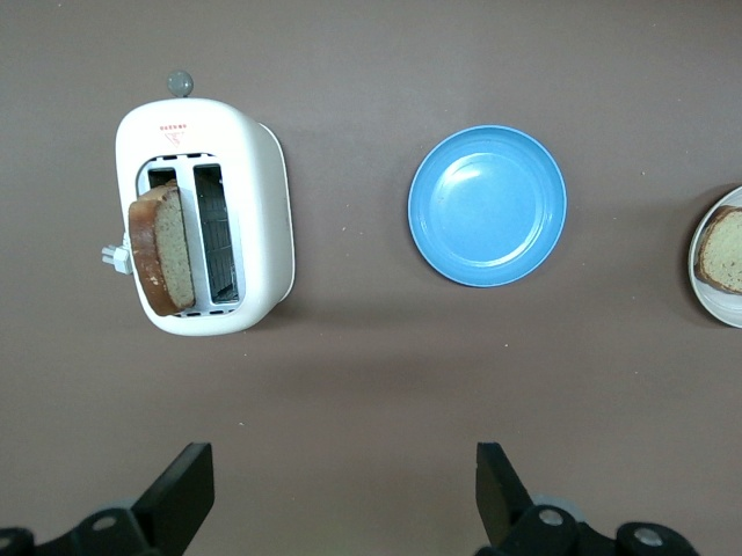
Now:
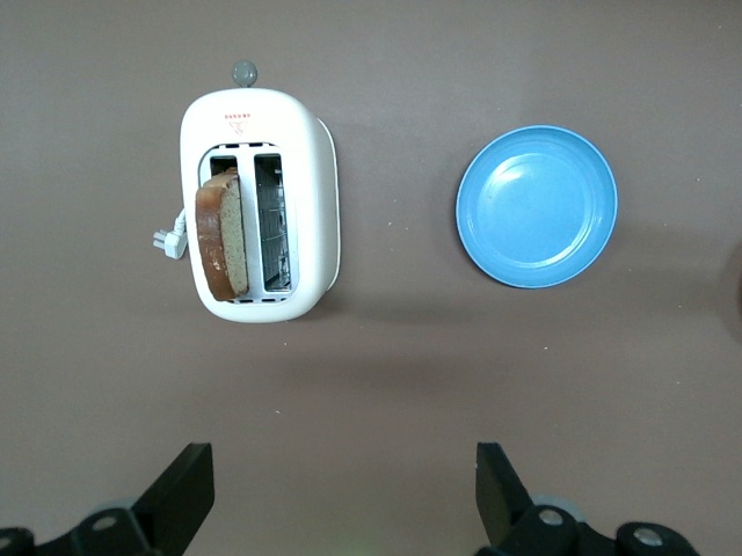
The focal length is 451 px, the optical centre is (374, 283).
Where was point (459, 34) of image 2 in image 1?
[403, 37]
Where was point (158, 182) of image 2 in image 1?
[105, 196]
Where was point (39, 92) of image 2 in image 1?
out of view
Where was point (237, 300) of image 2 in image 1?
[183, 314]
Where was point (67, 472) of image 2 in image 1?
[23, 500]
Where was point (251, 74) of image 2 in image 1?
[186, 84]
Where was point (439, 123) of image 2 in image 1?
[388, 126]
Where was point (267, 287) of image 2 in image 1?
[215, 299]
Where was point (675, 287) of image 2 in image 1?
[628, 279]
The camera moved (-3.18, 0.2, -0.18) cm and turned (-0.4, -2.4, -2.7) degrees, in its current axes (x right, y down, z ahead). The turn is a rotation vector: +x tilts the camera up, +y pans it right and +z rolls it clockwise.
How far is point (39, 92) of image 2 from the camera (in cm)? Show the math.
Match in image 1: out of view, so can't triangulate
Depth ≈ 56.0 cm
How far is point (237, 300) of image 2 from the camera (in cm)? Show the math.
Match in image 1: (183, 314)
Lens distortion: small
With the camera's turn undone = (183, 314) rotated by (0.4, 2.4, 2.7) degrees = (204, 302)
Parallax in x = 204 - 237 = -33 px
Pixels from centre = 204 - 374 = -170 px
Depth = (focal length × move right - pixels from centre × move ahead) / parallax = (451 × (-3.18) - (-170) × (-0.18)) / (-33) = (-1434.18 - 30.6) / (-33) = -1464.78 / (-33) = 44.4 cm
